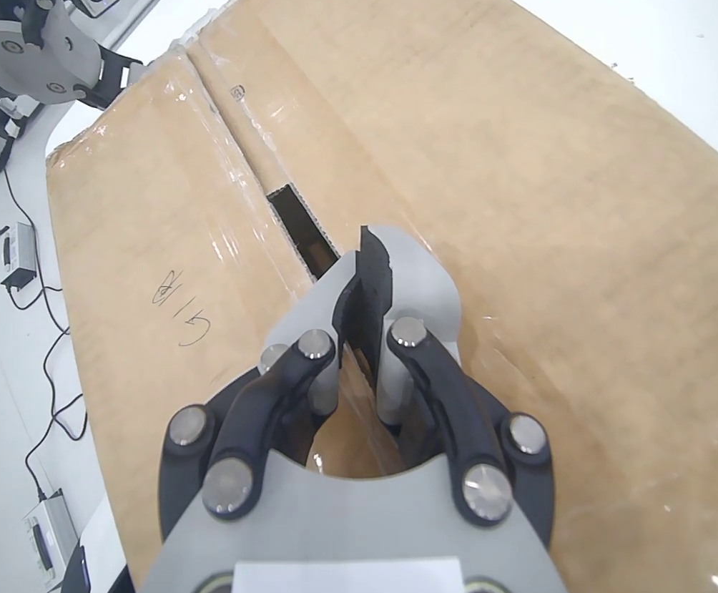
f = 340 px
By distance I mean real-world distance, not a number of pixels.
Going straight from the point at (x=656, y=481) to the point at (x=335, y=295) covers 4.2in.
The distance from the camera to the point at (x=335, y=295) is 4.2in.
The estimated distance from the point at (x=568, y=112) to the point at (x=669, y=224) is 1.9in.
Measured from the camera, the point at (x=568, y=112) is 4.3in away.
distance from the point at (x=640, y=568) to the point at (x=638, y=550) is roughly 0.2in
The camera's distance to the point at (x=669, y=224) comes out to 4.0in.
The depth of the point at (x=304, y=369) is 3.2in.
